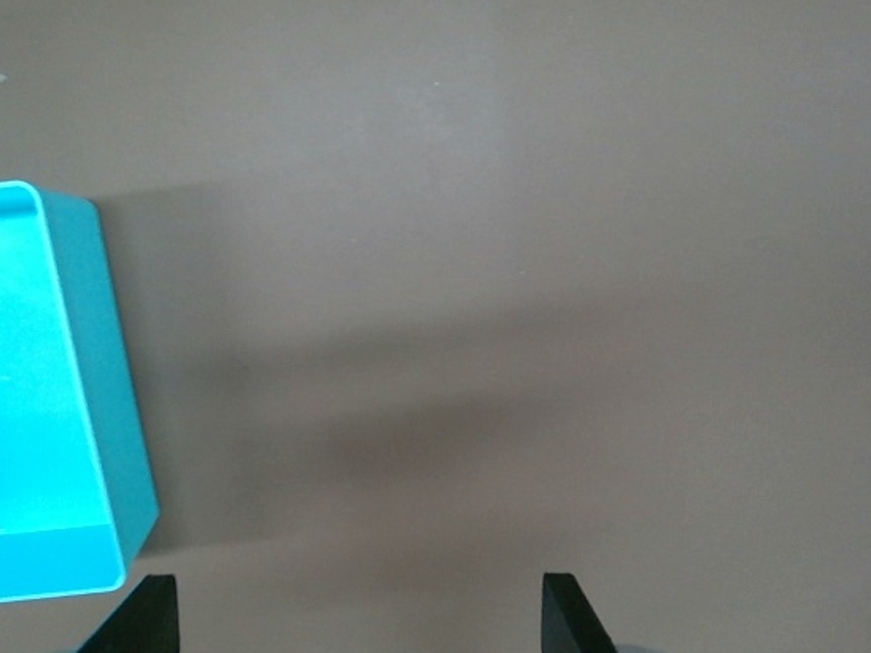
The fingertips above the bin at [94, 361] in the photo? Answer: no
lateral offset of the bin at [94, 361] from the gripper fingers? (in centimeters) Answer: 23.0 left
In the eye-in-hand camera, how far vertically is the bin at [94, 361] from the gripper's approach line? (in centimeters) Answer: 2.7 up
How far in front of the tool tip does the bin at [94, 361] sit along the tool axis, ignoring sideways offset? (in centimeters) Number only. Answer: 31.9
